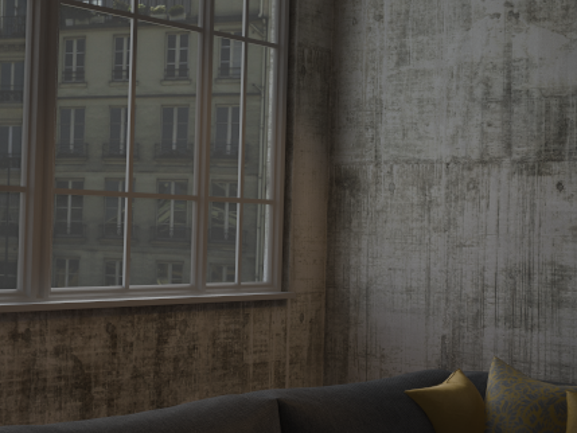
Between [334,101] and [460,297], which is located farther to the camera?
[334,101]

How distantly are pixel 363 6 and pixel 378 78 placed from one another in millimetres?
521

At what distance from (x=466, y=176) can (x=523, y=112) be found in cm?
55

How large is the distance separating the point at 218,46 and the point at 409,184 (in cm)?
156

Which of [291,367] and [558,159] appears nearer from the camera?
[558,159]

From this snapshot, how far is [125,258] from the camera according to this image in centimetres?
683

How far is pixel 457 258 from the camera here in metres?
7.65

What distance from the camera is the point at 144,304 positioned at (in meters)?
6.76

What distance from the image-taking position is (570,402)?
4.39 m

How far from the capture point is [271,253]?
311 inches

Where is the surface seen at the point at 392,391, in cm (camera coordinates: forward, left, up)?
(449, -38, -65)

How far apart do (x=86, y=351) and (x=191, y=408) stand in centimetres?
288

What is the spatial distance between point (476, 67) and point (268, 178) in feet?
4.98

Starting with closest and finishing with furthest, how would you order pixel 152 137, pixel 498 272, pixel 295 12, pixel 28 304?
pixel 28 304 < pixel 152 137 < pixel 498 272 < pixel 295 12

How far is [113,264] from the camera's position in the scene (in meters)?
6.77

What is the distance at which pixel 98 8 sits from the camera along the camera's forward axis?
6.62m

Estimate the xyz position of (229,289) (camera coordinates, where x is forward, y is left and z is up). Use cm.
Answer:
(754, 38, -46)

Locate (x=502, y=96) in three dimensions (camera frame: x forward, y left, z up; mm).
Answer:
(7487, -1328, 750)

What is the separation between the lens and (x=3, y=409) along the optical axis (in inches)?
239

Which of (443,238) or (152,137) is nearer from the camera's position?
(152,137)

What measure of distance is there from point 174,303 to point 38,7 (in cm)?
188

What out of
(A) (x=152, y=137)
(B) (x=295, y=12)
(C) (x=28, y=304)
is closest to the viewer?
(C) (x=28, y=304)

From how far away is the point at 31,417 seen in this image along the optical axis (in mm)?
6217
